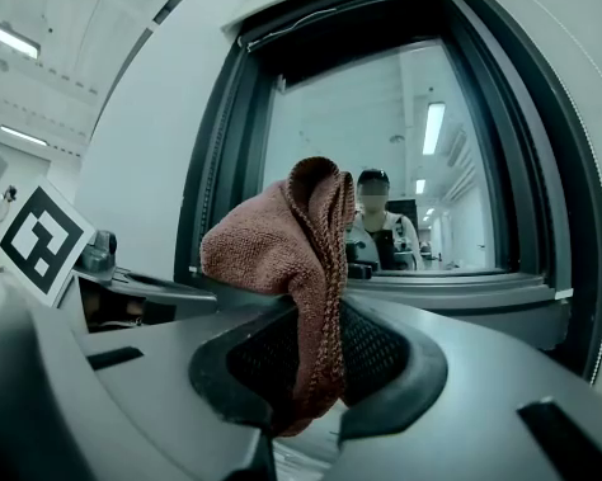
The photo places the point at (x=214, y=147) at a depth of 18.0 in.
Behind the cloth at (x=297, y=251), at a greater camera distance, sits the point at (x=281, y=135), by 24.3 in.
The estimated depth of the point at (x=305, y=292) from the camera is 3.6 in.
